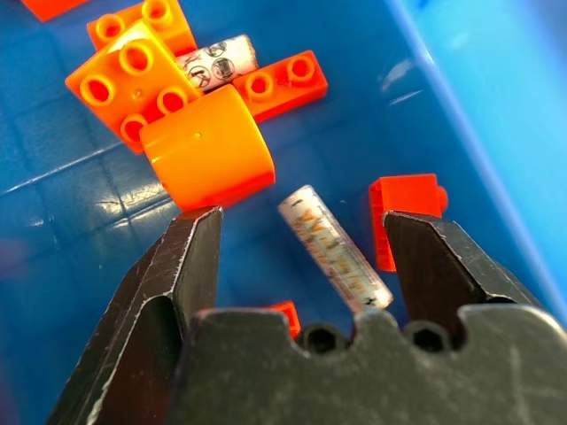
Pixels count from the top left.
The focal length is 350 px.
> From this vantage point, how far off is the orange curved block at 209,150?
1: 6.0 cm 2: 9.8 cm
2
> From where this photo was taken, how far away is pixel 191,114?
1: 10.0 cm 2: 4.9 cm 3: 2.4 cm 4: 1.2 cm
1
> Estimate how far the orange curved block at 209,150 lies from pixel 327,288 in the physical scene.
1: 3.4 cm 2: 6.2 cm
2
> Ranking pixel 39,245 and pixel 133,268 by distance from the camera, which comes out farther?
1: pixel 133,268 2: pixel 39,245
2
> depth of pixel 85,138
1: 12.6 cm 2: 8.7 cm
1
